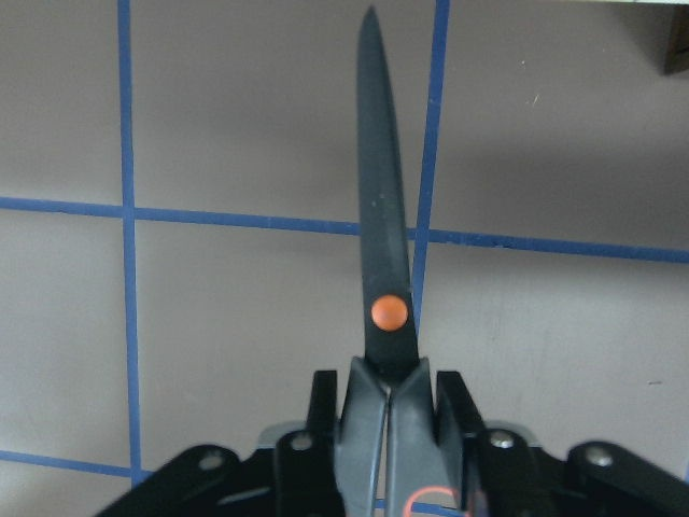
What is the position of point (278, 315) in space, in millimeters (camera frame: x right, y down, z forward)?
(-58, 48, 410)

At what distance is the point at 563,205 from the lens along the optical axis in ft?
1.23

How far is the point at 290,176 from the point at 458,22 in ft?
0.55

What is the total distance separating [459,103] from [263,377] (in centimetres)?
27.0

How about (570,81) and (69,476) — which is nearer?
(570,81)

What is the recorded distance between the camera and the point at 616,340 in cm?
38.8

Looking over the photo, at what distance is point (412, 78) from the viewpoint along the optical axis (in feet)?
1.22

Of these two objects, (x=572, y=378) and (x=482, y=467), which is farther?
(x=572, y=378)

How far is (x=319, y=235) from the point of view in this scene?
0.40 m

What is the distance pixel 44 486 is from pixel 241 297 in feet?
0.90

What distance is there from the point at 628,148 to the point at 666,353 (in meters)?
0.16

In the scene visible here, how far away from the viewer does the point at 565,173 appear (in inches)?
14.63

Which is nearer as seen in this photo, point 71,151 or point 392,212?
point 392,212

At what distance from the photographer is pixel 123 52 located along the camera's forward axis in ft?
1.27

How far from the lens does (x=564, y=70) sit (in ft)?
1.18

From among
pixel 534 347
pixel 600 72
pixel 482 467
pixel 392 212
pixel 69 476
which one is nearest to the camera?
pixel 482 467

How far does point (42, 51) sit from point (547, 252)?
427 millimetres

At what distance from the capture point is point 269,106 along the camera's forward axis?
1.258 ft

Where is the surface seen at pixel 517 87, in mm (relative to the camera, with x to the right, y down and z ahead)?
(123, -124, 365)

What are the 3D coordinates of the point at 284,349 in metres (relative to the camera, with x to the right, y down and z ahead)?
(-0.054, 0.077, 0.414)

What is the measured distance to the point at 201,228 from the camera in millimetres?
404

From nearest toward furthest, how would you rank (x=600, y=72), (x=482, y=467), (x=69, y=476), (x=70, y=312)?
(x=482, y=467), (x=600, y=72), (x=70, y=312), (x=69, y=476)

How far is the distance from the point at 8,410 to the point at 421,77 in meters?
0.46
